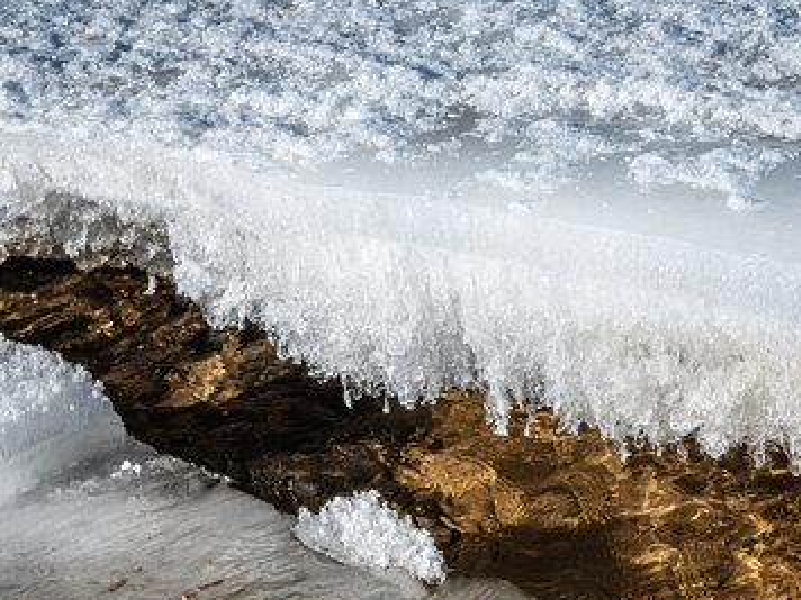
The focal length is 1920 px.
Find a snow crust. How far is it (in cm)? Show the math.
Pixel: (370, 535)
Endpoints: (300, 513), (442, 560)
Apparent span = √((442 − 300)² + (560 − 513)²) = 150 px
Real span ≈ 15.0 cm
Depth = focal length × real span ÷ apparent span = 1920 × 15.0 ÷ 150 = 192.0 cm
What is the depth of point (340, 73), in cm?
212.7
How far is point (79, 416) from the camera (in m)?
2.04
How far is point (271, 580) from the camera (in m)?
1.88
